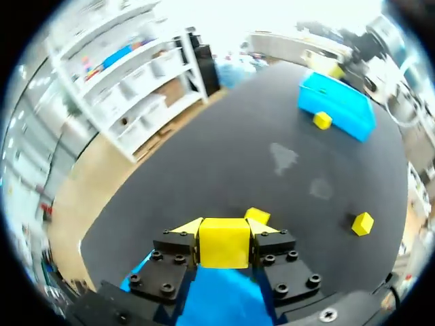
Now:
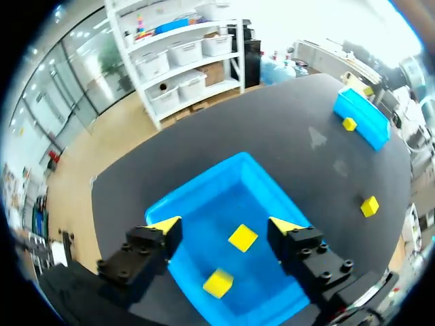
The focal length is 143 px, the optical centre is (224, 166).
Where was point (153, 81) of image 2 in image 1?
[114, 118]
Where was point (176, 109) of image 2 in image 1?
[145, 139]
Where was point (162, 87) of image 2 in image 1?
[124, 122]
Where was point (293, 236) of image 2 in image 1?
on the gripper
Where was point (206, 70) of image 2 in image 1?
[163, 90]
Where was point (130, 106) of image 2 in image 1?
[104, 143]
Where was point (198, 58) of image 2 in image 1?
[152, 81]
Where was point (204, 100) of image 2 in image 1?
[170, 122]
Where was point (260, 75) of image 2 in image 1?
[219, 80]
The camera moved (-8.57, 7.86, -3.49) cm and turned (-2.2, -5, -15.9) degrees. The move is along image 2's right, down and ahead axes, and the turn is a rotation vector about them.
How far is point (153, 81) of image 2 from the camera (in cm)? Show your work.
Match in image 1: (114, 118)
Lens distortion: too large to triangulate
Depth ≈ 101.1 cm
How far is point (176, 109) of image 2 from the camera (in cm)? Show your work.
Match in image 1: (145, 139)
Lens distortion: too large to triangulate
Depth ≈ 137.0 cm
